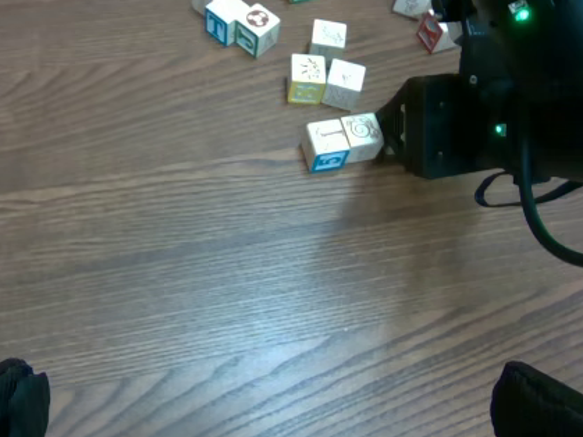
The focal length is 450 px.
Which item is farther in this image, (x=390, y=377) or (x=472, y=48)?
(x=390, y=377)

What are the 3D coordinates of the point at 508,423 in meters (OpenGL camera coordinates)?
(0.043, -0.041, -0.092)

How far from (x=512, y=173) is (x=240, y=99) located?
0.778 feet

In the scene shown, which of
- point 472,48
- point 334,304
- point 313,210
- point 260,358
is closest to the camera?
point 472,48

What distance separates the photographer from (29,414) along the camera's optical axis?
0.088 m

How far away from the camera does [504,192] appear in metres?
0.414

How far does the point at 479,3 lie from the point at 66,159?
313 mm

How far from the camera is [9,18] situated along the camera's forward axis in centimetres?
41.1

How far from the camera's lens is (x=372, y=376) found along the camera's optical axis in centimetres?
33.1

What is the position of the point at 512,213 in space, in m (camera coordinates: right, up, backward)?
(0.190, 0.004, -0.407)

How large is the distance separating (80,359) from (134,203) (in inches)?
4.90

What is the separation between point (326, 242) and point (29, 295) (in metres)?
0.228

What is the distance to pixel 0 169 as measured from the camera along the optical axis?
1.144 ft

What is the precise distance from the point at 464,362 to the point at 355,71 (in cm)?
25.6

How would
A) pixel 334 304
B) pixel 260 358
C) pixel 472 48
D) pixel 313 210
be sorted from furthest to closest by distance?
pixel 313 210 > pixel 334 304 > pixel 260 358 > pixel 472 48

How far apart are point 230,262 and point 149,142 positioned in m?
0.127

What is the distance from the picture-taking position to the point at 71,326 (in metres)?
0.310

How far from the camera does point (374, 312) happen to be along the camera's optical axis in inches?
13.82

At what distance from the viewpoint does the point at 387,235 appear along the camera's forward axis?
380 mm

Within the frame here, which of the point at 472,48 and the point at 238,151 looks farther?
the point at 238,151

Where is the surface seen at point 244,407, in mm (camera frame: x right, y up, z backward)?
(-33, -131, -308)

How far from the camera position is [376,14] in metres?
0.484
